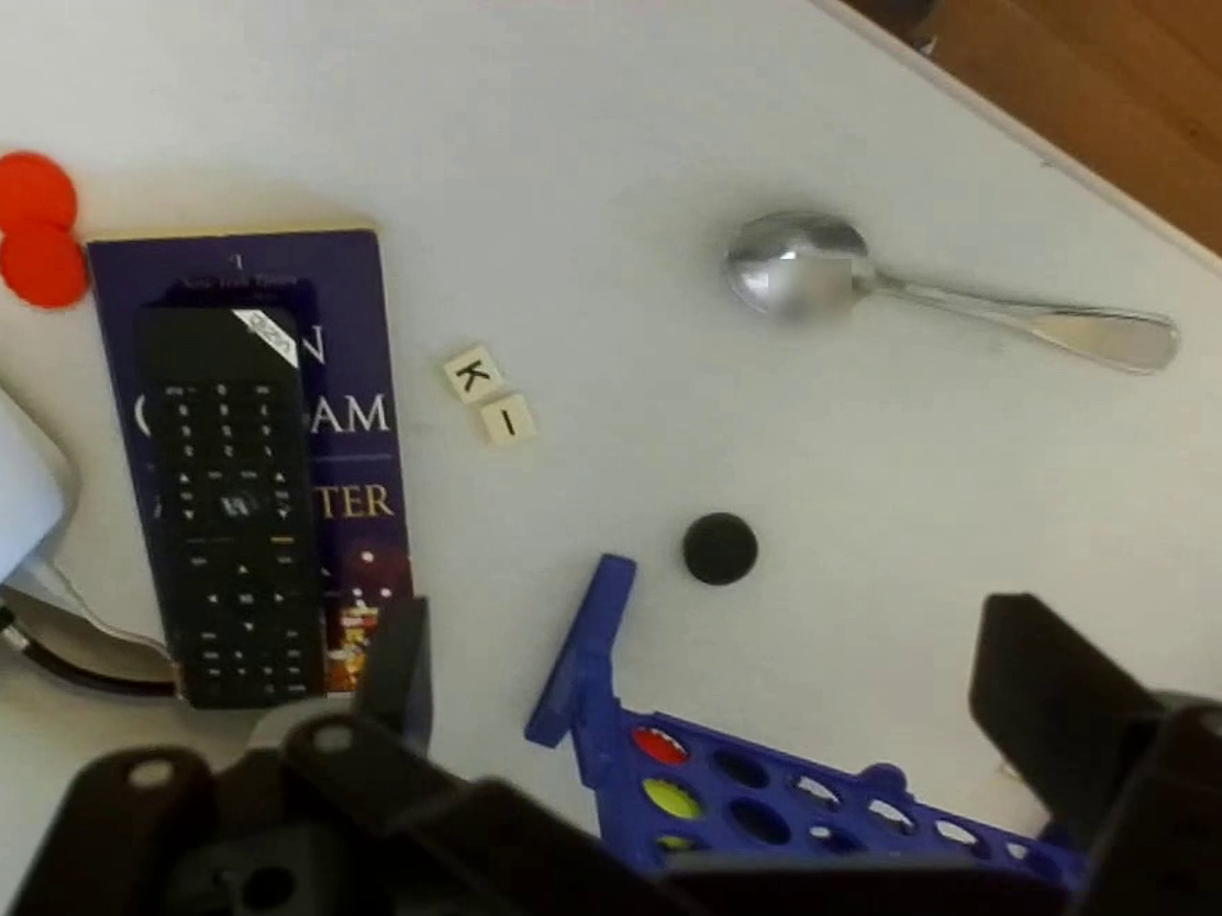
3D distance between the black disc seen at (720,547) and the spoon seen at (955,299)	14 centimeters
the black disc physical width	3 centimeters
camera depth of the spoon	40 centimeters
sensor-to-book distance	39 centimeters
